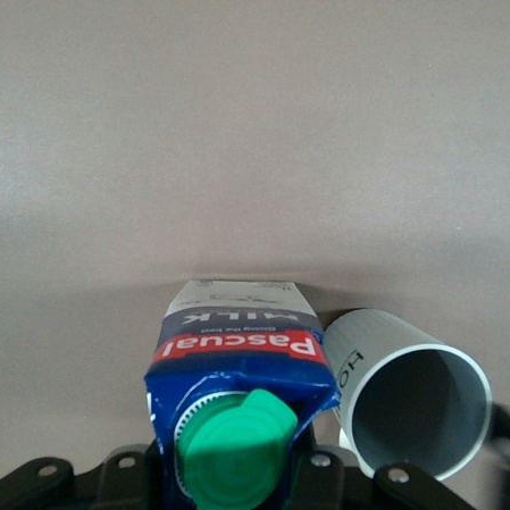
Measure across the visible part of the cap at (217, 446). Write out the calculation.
Physical size ≈ 2.9 cm
Endpoints: (179, 436), (284, 466)
Size in pixels = √((284 - 179)² + (466 - 436)²) = 109 px
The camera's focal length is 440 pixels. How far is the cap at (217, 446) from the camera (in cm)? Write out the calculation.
Distance from the camera = focal length × physical size / size in pixels = 440 × 2.9 / 109 = 11.7 cm
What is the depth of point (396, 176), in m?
0.307
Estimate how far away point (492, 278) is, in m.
0.327
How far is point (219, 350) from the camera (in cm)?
13.9
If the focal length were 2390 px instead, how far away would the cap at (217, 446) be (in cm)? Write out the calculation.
Distance from the camera = focal length × physical size / size in pixels = 2390 × 2.9 / 109 = 63.6 cm
